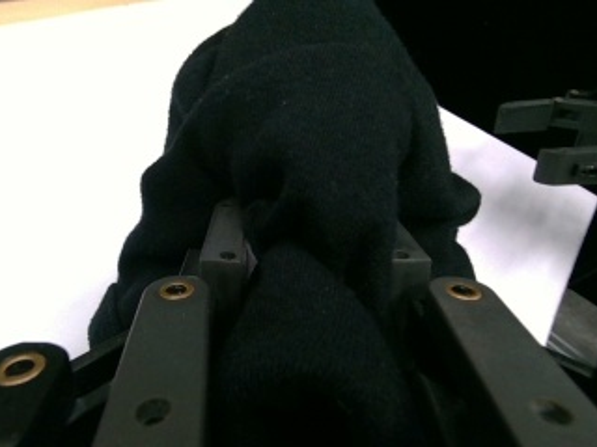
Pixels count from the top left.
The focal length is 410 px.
How much is the distance from the surface at [325, 241] to the surface at [502, 226], in cm? Round it. Format: JSON
Answer:
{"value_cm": 33}
Give me the depth of the fabric near [314, 231]. Use cm. Round it. Format: JSON
Answer:
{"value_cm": 7}
What distance is there between the surface at [131, 162] and the fabric near [314, 231], in cm? Round it. Format: JSON
Answer:
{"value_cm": 24}
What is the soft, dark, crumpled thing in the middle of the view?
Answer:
A piece of black cloth
Tell me the distance from the camera to the surface at [131, 162]. Use cm. Round it. Format: JSON
Answer:
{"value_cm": 28}
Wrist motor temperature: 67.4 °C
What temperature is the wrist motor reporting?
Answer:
The wrist motor is reporting 67.4 °C.
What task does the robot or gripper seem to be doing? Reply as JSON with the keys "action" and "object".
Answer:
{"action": "gripping or handling", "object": "black cloth"}
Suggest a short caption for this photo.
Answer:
Gripper fingers around bunched-up black cloth
